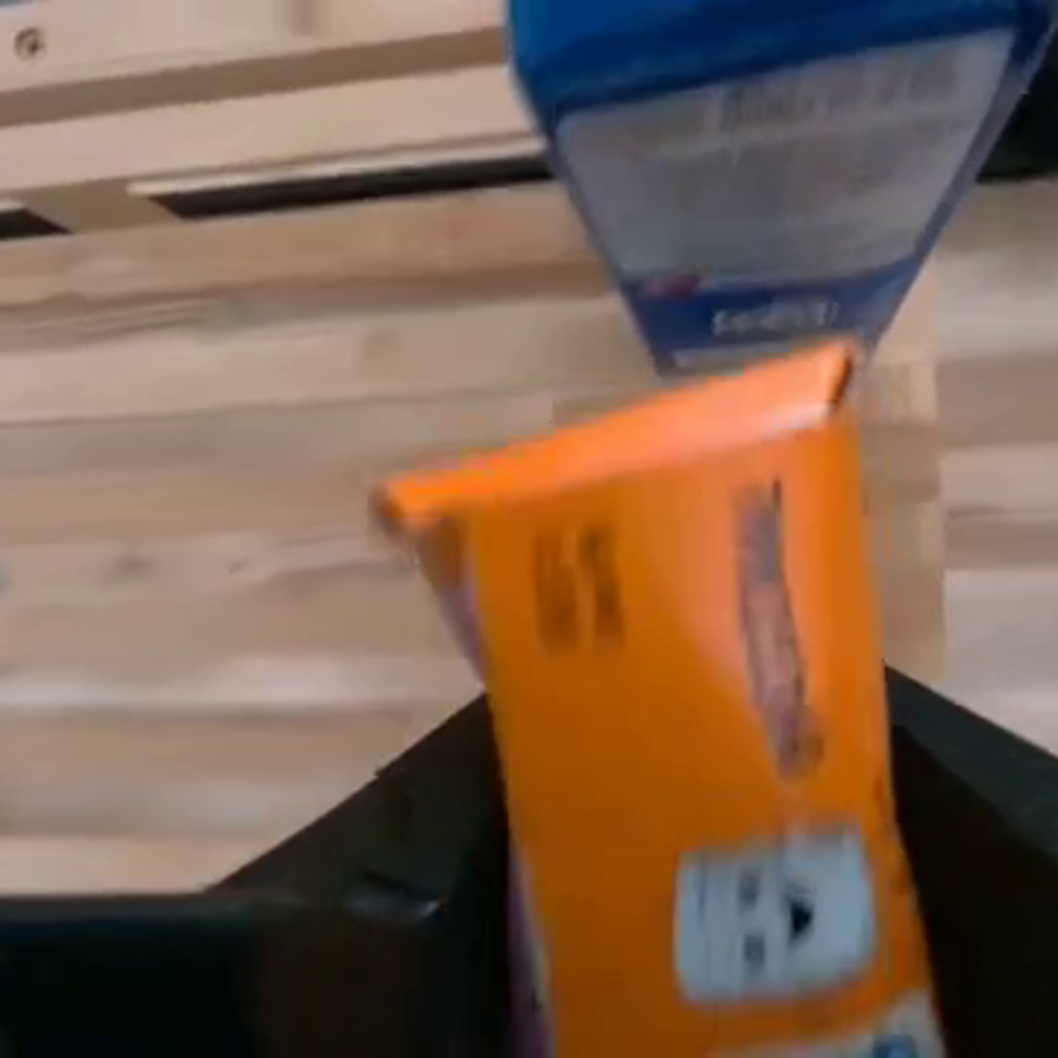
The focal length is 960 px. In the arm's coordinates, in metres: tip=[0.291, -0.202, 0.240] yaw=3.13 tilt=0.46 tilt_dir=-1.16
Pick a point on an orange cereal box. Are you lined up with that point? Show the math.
Orange cereal box: pixel (697, 739)
Spot straight below the gripper: (711, 691)
Offset right in the image ≈ 0.003 m
Offset up in the image ≈ 0.002 m
Image right, in the arm's axes = (cos(yaw), sin(yaw)) = (cos(3.13), sin(3.13)) = (-1.000, 0.012)
Image up, in the arm's axes = (-sin(yaw), cos(yaw)) = (-0.012, -1.000)
Move = offset right × image right + offset up × image up = 0.003 × (-1.000, 0.012) + 0.002 × (-0.012, -1.000) = (-0.003, -0.002) m
Target = tip + move = (0.291, -0.202) + (-0.003, -0.002) = (0.288, -0.204) m
Length of the move = √((-0.003)² + (-0.002)²) = 0.004 m
Lined up (within 0.02 m)? 0.004 < 0.02, so yes
